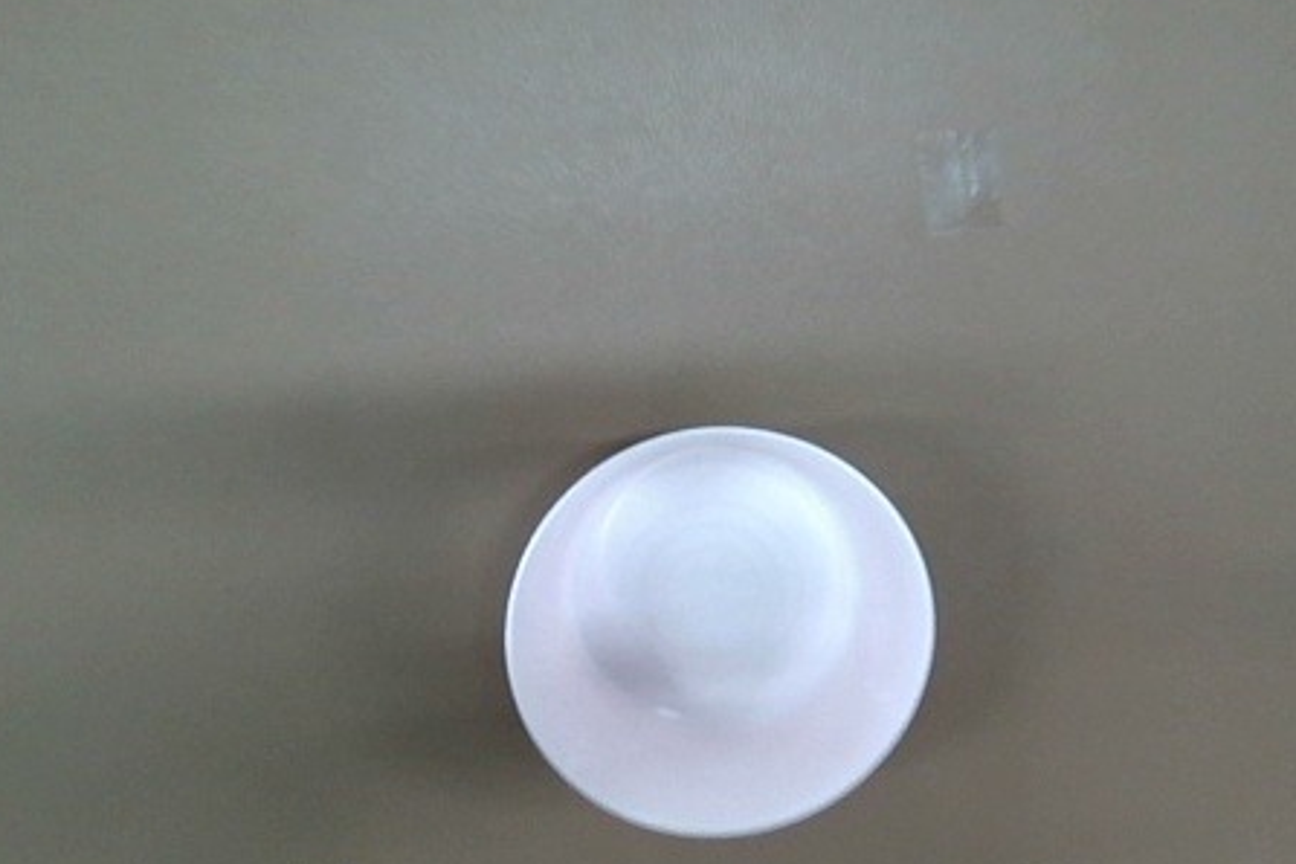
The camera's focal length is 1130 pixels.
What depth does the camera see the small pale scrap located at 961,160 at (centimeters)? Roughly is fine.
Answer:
about 34 cm
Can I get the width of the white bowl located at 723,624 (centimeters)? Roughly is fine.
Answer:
about 13 cm
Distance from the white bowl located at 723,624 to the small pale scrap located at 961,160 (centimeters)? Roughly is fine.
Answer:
about 16 cm
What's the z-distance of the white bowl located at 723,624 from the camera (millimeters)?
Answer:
about 355 mm
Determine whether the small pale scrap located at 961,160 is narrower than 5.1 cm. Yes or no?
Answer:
yes
